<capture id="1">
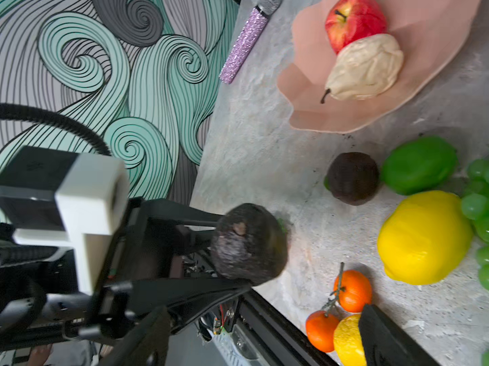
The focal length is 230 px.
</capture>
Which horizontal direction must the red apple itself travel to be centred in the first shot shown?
Left
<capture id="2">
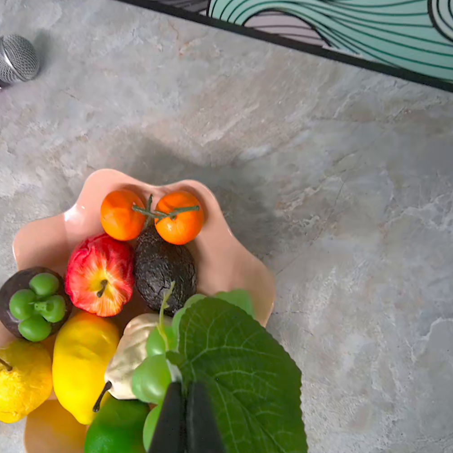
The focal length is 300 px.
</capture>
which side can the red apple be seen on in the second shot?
Left
